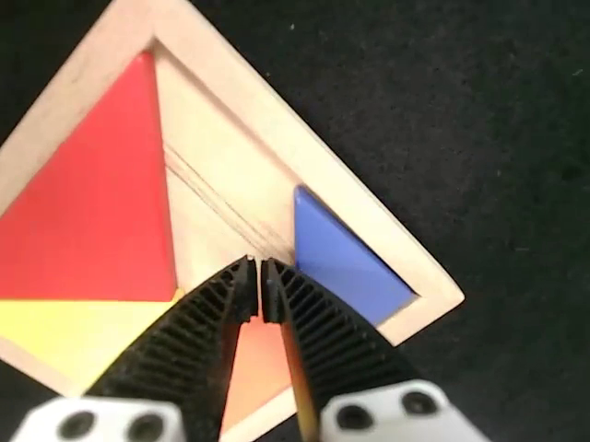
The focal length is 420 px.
Input: Find the distance between the yellow triangle at x=64, y=331 and the red triangle at x=91, y=212. Give it in m. Number only.
Output: 0.050
Input: Which is closer to the camera if you compare the surface at x=473, y=196 and the surface at x=180, y=401?
Output: surface at x=180, y=401
Input: How far back is the yellow triangle at x=64, y=331 relative to the red triangle at x=91, y=212, as seen by the camera? Give it in m. Number only.
Output: 0.021
Input: The surface at x=553, y=21: more than 0.3 m from the lens or not? Return a boolean.
Output: false
